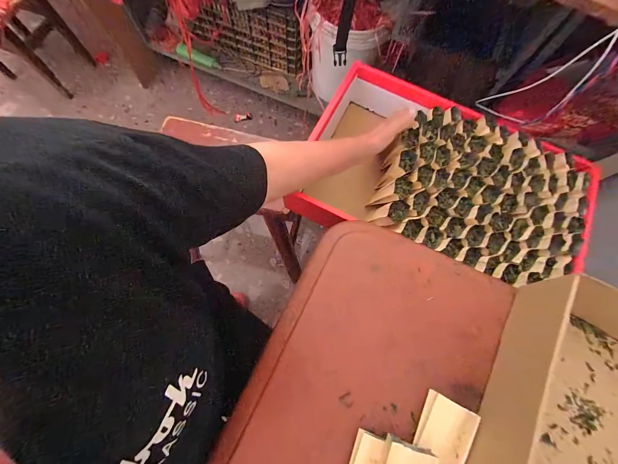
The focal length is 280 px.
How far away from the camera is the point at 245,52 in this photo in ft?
3.684

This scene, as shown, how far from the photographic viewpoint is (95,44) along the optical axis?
1145 millimetres

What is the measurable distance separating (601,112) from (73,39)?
70.18 inches

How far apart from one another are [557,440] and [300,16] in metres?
1.148

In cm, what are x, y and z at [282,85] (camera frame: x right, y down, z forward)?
(-11.0, -59.7, 112.6)

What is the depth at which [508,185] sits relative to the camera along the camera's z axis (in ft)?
1.592

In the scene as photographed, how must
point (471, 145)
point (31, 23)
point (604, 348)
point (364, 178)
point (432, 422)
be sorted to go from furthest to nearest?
point (31, 23) → point (364, 178) → point (471, 145) → point (604, 348) → point (432, 422)

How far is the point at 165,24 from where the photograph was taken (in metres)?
1.061

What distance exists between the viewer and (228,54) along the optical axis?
1.152 m

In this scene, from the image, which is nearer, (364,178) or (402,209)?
(402,209)

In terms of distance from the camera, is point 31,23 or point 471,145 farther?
point 31,23

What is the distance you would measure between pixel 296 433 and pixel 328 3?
3.601 ft

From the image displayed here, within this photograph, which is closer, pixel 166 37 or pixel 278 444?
pixel 278 444

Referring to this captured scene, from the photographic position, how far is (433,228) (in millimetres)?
468

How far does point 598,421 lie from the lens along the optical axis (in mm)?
307

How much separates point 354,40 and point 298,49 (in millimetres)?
274

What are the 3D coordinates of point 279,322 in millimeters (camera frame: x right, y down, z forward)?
(-39, 121, 366)

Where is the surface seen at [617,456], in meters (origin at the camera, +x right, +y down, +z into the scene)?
(0.332, 0.242, 0.297)

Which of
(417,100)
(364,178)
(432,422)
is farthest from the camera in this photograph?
(364,178)

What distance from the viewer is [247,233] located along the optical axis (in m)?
1.085

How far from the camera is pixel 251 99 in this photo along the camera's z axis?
120.2 centimetres

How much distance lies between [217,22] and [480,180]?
1102mm

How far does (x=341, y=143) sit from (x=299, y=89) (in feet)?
2.514
